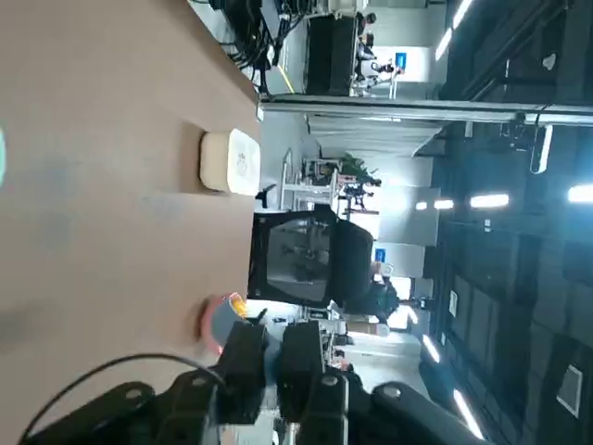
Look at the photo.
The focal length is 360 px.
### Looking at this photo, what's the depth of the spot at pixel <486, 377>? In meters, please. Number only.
5.85

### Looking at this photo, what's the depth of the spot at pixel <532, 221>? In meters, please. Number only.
4.87

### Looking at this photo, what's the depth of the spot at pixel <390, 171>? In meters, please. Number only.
6.60

